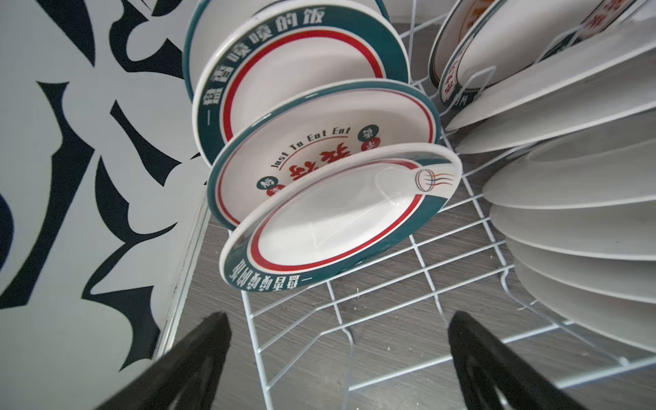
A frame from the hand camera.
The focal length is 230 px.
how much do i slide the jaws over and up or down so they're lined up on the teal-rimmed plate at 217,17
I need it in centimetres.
Slide 8.3 cm to the left and 12.1 cm up.
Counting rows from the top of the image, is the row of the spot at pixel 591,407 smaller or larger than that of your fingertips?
The row number is larger for the spot at pixel 591,407.
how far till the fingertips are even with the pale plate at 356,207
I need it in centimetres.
Looks like 12.6 cm.
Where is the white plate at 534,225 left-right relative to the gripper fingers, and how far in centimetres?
14.8 cm to the right, more or less.
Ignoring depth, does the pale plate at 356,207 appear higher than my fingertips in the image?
Yes.
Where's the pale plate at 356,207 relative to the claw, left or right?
Right!
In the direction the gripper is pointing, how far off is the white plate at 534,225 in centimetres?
Still 8.0 cm.
